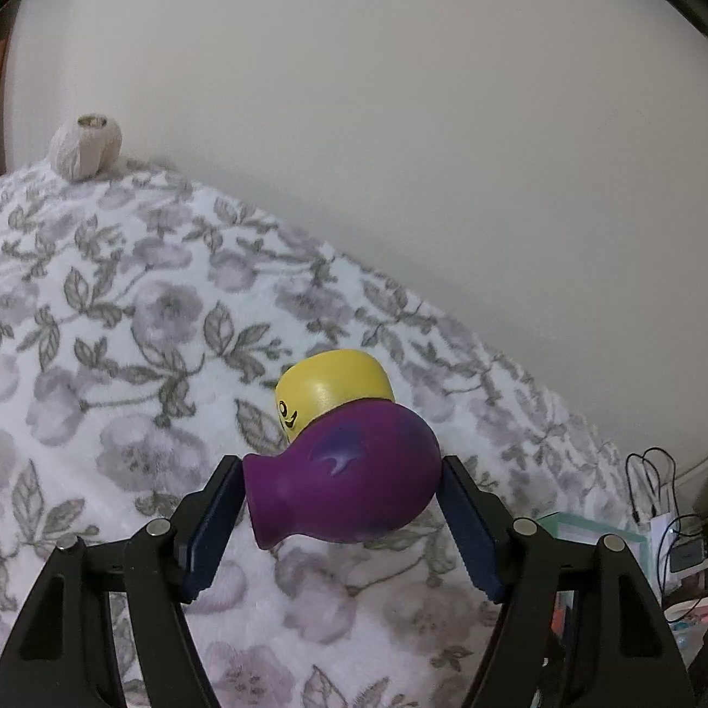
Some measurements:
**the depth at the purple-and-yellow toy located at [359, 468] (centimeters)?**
9.1cm

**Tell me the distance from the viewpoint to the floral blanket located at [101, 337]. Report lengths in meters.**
0.207m

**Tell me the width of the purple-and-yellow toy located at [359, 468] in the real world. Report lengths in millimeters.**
62mm

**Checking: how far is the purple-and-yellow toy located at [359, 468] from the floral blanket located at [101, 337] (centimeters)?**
22.5cm

